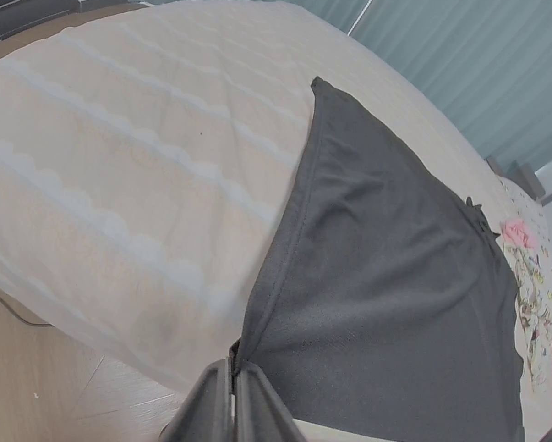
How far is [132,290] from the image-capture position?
118 mm

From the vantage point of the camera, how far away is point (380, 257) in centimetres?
22.4

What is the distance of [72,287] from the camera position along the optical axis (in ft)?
0.35

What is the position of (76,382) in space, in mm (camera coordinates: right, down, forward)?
(-397, 329, 311)

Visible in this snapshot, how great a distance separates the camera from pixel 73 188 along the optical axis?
0.391ft

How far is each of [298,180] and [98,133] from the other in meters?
0.17

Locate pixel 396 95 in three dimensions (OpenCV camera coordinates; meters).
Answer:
(0.380, -0.388, 0.675)

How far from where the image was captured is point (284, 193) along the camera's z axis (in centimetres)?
20.7

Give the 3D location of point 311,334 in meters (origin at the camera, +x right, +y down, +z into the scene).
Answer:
(0.026, 0.076, 0.153)

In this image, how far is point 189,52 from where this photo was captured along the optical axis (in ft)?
0.90

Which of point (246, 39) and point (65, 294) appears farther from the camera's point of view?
point (246, 39)

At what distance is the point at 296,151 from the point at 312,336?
0.18 meters

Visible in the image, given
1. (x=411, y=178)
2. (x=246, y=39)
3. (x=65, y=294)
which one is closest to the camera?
(x=65, y=294)

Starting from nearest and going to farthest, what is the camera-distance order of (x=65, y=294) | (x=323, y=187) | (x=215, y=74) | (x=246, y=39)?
1. (x=65, y=294)
2. (x=323, y=187)
3. (x=215, y=74)
4. (x=246, y=39)

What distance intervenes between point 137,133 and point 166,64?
0.14 meters

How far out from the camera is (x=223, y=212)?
0.17 meters

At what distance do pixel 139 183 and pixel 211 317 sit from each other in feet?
0.33

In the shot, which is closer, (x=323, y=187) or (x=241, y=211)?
(x=241, y=211)

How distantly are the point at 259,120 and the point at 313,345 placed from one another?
0.22 m

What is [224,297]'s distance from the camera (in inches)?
5.47

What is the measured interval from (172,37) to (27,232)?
1.084ft

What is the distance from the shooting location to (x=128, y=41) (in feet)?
0.75

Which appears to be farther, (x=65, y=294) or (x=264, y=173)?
(x=264, y=173)
